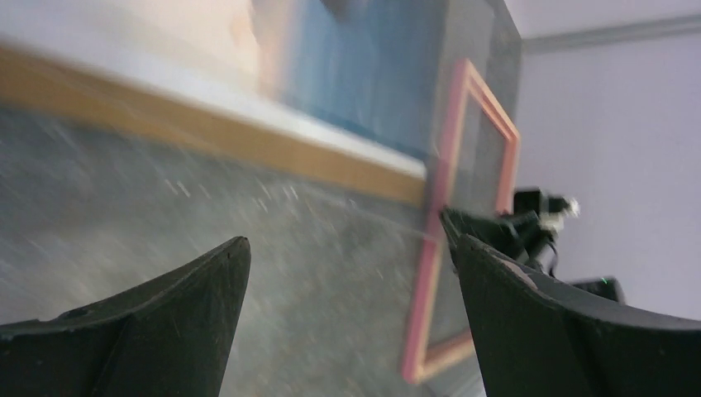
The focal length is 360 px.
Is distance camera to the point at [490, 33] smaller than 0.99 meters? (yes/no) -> yes
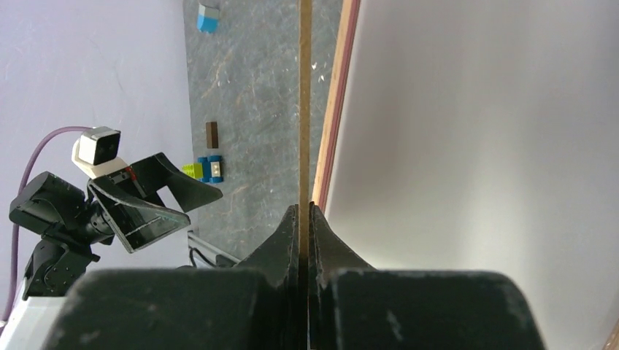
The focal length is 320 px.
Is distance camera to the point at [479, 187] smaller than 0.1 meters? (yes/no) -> no
